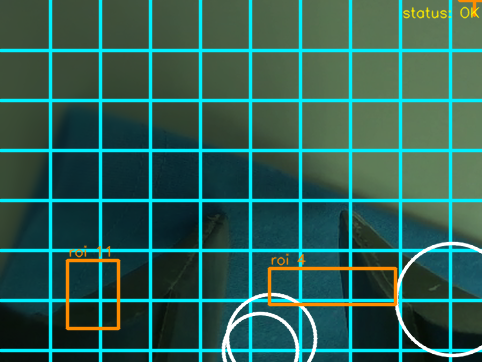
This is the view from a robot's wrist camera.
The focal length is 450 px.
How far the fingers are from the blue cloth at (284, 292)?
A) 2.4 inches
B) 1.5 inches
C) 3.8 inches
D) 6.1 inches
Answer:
B) 1.5 inches
